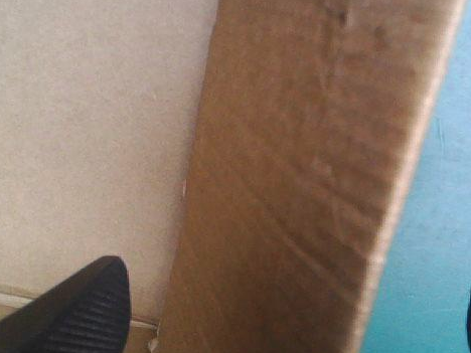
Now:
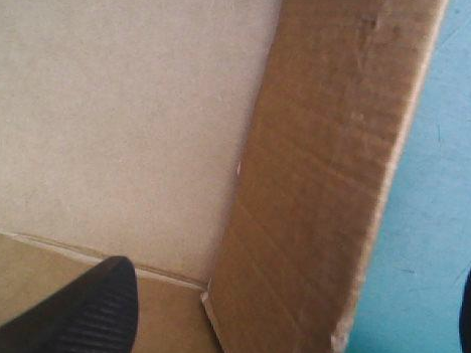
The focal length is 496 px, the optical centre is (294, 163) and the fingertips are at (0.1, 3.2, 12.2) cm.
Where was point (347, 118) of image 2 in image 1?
[308, 165]
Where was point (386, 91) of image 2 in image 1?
[366, 135]
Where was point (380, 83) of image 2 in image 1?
[356, 121]
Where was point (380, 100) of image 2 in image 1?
[357, 147]
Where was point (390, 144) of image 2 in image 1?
[375, 225]
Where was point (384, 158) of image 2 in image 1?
[366, 246]
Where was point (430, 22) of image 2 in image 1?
[439, 24]
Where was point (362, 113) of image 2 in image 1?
[329, 162]
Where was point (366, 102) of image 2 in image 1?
[335, 146]
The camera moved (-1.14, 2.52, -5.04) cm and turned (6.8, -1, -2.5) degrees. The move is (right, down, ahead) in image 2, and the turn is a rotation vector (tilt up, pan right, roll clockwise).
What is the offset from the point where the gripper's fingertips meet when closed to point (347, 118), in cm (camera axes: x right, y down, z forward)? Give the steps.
In image 1: (308, 165)
Lens distortion: small
Without the rotation = (308, 165) rotated by (-6.8, 1, 2.5) degrees = (315, 225)
Shift in y = 225 − 118 = 107 px
Pixels from centre = 225 − 163 = 62 px
Depth = (focal length × move down − pixels from centre × move ahead) ÷ shift = (496 × 2.52 − 62 × (-5.04)) ÷ 107 = (1249.92 − (-312.48)) ÷ 107 = 1562.4 ÷ 107 = 14.6 cm
Right of the camera = (x − centre x) × depth ÷ focal length = (347 − 294) × 14.6 ÷ 496 = 1.6 cm
Down from the camera = (y − centre y) × depth ÷ focal length = (118 − 163) × 14.6 ÷ 496 = -1.3 cm
From the fingertips = (right, down, depth) − fingertips = (1.6, -1.3, 14.6) − (0.1, 3.2, 12.2) = (1.5, -4.5, 2.4) cm
If I closed now, would that point be between the fingertips? no
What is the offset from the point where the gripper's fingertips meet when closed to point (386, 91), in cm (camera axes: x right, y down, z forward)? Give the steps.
In image 1: (366, 135)
Lens distortion: small
Without the rotation = (366, 135) rotated by (-6.8, 1, 2.5) degrees = (375, 197)
Shift in y = 197 − 91 = 106 px
Pixels from centre = 197 − 163 = 34 px
Depth = (focal length × move down − pixels from centre × move ahead) ÷ shift = (496 × 2.52 − 34 × (-5.04)) ÷ 106 = (1249.92 − (-171.36)) ÷ 106 = 1421.28 ÷ 106 = 13.4 cm
Right of the camera = (x − centre x) × depth ÷ focal length = (386 − 294) × 13.4 ÷ 496 = 2.5 cm
Down from the camera = (y − centre y) × depth ÷ focal length = (91 − 163) × 13.4 ÷ 496 = -1.9 cm
From the fingertips = (right, down, depth) − fingertips = (2.5, -1.9, 13.4) − (0.1, 3.2, 12.2) = (2.4, -5.1, 1.2) cm
If I closed now, would that point be between the fingertips? no
